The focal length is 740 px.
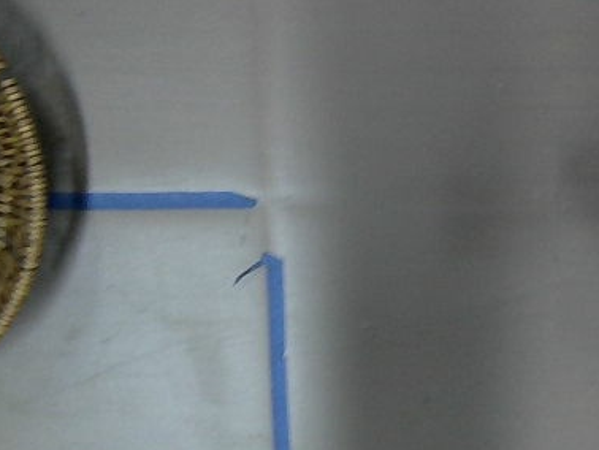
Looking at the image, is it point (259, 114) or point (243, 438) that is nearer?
point (259, 114)

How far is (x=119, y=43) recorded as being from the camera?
0.42 meters

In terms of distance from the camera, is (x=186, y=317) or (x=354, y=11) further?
(x=186, y=317)

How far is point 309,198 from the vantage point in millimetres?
419

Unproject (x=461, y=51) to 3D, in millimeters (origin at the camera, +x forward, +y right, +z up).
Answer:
(401, 88, 94)

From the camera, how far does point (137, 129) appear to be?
1.382 feet

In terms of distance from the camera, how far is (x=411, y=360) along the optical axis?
42.7 centimetres

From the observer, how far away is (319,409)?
436 millimetres

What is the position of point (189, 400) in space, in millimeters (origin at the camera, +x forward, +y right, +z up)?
(442, -65, -104)

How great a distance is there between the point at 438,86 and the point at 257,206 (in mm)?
120

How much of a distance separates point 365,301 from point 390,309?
0.051ft

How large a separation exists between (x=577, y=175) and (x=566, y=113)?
35mm

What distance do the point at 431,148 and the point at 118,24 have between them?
0.597 feet

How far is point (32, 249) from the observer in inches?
15.57

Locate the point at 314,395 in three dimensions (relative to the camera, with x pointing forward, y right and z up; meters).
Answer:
(0.435, 0.009, -0.101)

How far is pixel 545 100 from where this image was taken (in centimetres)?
40.0

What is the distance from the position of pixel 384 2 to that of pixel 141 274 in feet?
0.67

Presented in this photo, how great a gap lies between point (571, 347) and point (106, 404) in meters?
0.28

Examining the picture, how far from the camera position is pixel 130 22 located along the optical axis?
1.358ft

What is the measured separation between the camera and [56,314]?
17.35 inches
